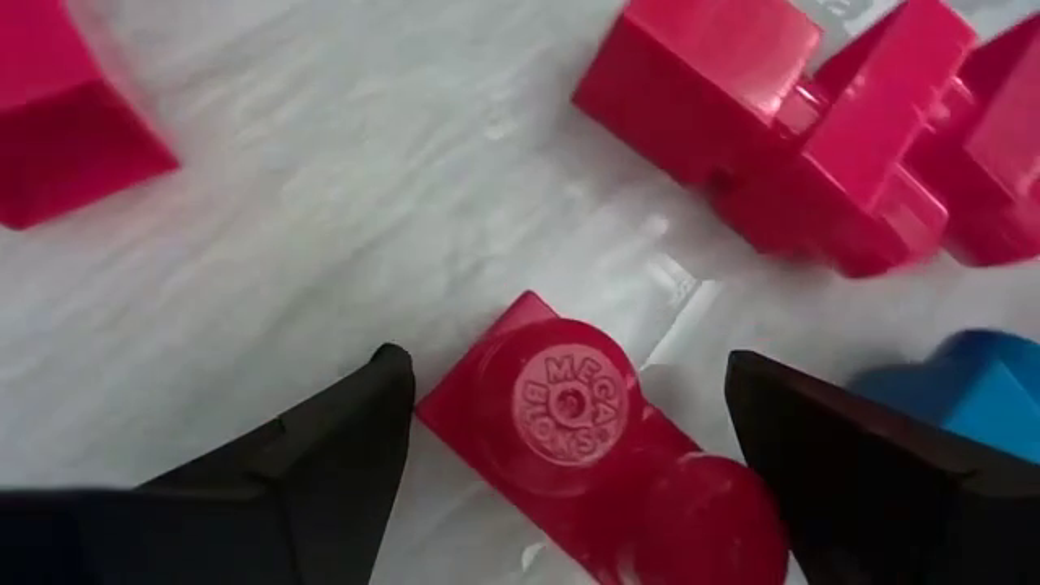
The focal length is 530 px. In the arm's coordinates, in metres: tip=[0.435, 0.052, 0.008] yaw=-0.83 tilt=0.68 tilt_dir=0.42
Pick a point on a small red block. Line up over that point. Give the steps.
Small red block: at (569, 407)
Where the gripper would land: (571, 383)
Offset right in the picture ≈ -0.009 m
Offset up in the picture ≈ -0.007 m
Picture right, in the arm's axes = (cos(yaw), sin(yaw)) = (cos(-0.83), sin(-0.83)) = (0.675, -0.738)
Picture up, in the arm's axes = (-sin(yaw), cos(yaw)) = (0.738, 0.675)
Move = offset right × picture right + offset up × picture up = -0.009 × (0.675, -0.738) + (-0.007) × (0.738, 0.675) = (-0.011, 0.002) m
Goal = tip + move = (0.435, 0.052) + (-0.011, 0.002) = (0.424, 0.054) m
Distance to move = √((-0.011)² + 0.002²) = 0.011 m
Lined up already (within 0.02 m)? 0.011 < 0.02, so yes
